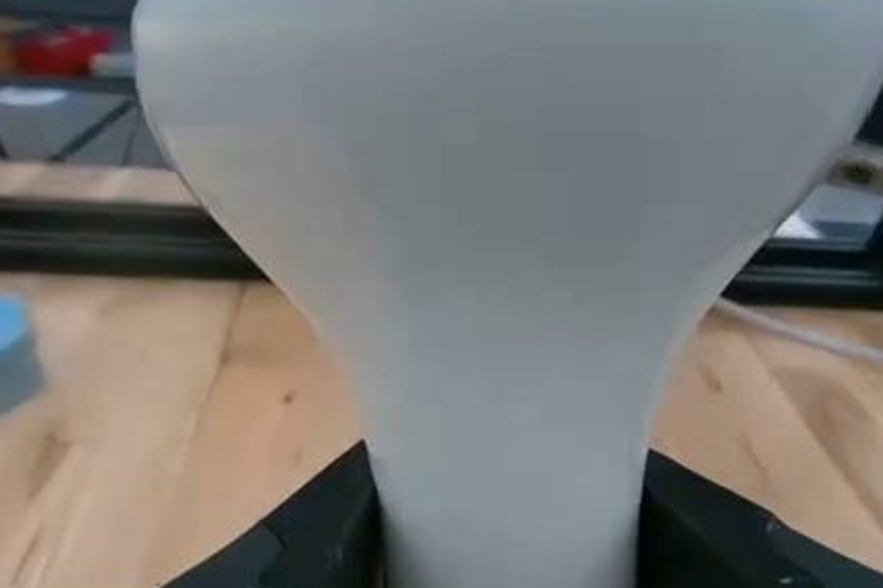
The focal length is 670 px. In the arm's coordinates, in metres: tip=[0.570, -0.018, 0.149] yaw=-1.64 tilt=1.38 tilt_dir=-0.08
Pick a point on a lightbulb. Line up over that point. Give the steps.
Lightbulb: at (498, 152)
Spot straight below the gripper: below the image
Error right in the image ≈ -0.009 m
Error up in the image ≈ -0.022 m, ignoring height (the point only appears above the landing spot because of the viewpoint)
Image right, in the arm's axes = (cos(yaw), sin(yaw)) = (cos(-1.64), sin(-1.64)) = (-0.069, -0.998)
Image up, in the arm's axes = (-sin(yaw), cos(yaw)) = (0.998, -0.069)
Move = error right × image right + error up × image up = -0.009 × (-0.069, -0.998) + (-0.022) × (0.998, -0.069) = (-0.021, 0.010) m
Goal = tip + move = (0.570, -0.018) + (-0.021, 0.010) = (0.549, -0.008) m
Distance to move = √((-0.021)² + 0.010²) = 0.023 m
Already lined up (within 0.02 m)? 0.023 ≥ 0.02, so no
